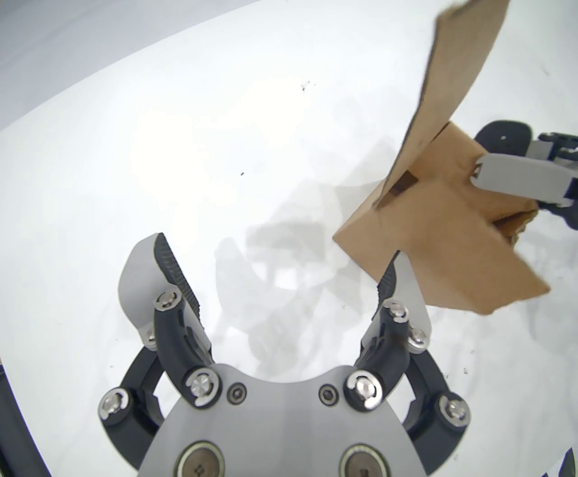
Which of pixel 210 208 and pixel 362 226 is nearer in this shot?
pixel 362 226

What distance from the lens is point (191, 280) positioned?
0.187 meters

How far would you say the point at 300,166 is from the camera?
0.204m

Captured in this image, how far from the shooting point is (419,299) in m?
0.093

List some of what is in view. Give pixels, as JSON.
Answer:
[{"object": "carton", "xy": [434, 235]}]

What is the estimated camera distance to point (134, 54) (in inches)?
8.74

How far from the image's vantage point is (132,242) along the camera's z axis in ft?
0.626

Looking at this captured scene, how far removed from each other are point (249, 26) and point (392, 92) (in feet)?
0.579

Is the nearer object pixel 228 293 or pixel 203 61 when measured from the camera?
pixel 228 293

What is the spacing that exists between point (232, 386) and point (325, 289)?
0.137 m

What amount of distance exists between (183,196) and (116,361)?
0.153 m

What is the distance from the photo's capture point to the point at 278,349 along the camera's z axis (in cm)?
17.9

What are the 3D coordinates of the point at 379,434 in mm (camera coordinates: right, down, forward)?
(25, 48, 51)

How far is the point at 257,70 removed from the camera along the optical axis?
0.220 m

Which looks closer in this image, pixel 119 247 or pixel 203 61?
pixel 119 247

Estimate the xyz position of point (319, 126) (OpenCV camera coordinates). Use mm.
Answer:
(39, -116, 211)

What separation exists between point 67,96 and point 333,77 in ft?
0.945

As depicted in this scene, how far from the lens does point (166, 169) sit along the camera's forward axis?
0.662 feet
